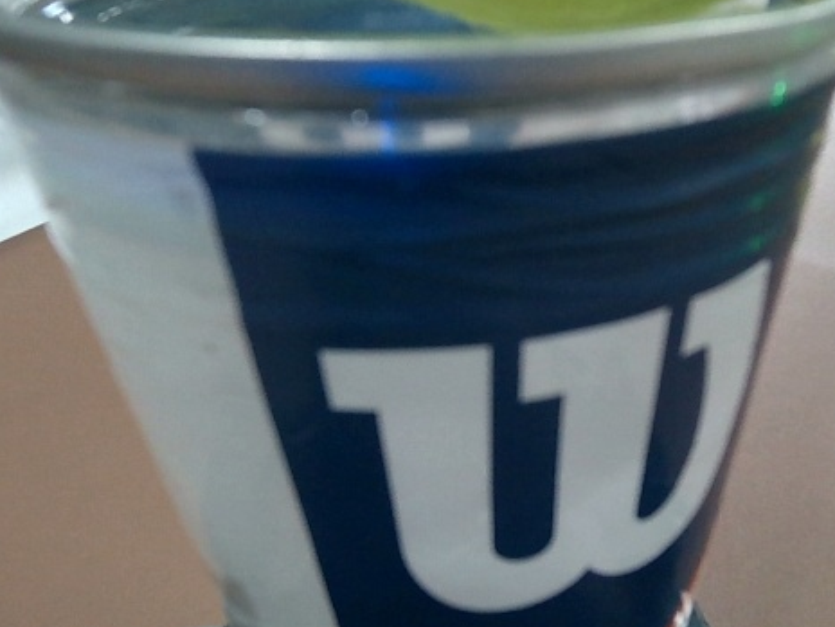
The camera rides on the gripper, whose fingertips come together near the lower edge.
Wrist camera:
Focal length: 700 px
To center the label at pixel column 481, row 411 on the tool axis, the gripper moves 0.01m to the right and 0.06m up.
